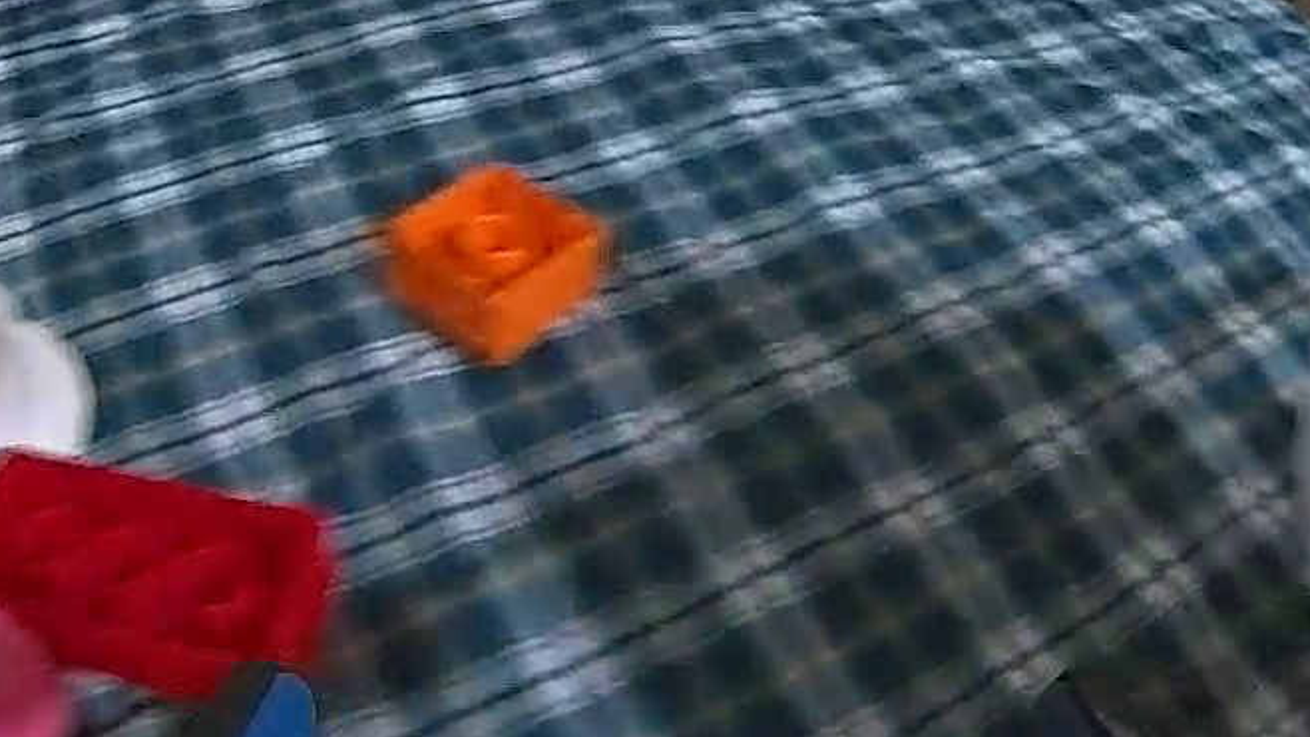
How wide is the orange block seen at 488,257 where the fingers would close on it (m)? Round it. Digits only.
Answer:
0.04
How far away from the viewer does the red block seen at 158,582 sit (m)? Round it. Digits only.
Answer:
0.19
